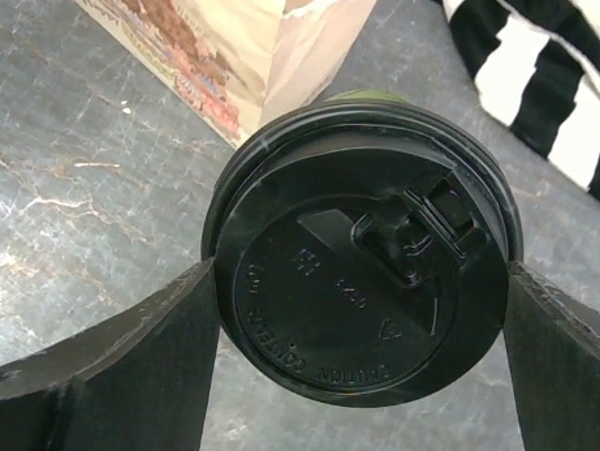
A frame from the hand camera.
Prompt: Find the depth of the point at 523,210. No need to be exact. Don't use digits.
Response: fifty-five centimetres

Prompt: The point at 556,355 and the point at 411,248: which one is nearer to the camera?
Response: the point at 556,355

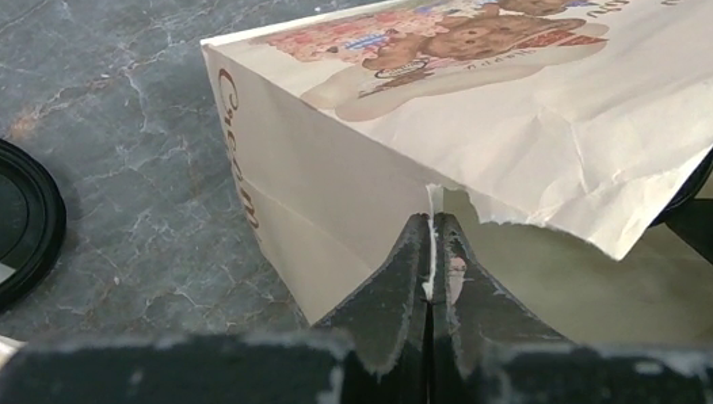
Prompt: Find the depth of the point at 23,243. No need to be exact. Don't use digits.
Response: thirty-two centimetres

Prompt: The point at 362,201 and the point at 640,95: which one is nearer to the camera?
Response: the point at 640,95

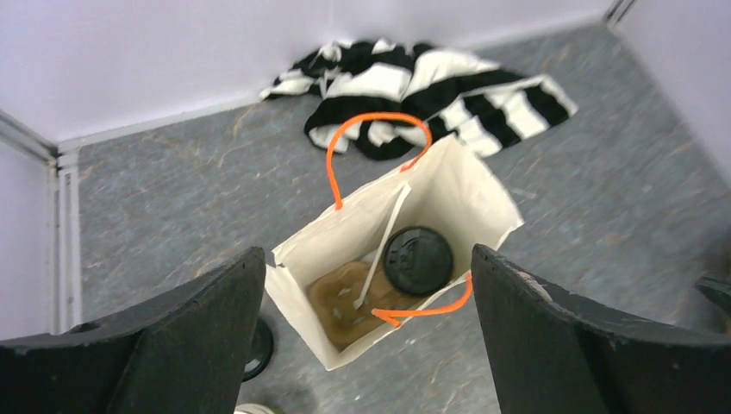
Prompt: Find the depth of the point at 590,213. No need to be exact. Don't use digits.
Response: sixty-three centimetres

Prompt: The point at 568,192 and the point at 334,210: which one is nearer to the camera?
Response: the point at 334,210

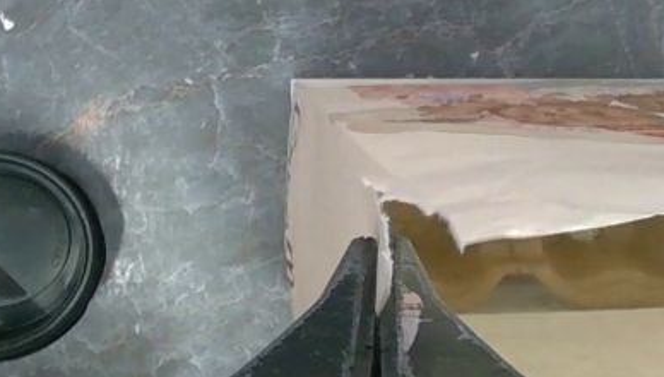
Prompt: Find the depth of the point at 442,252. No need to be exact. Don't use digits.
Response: thirty-five centimetres

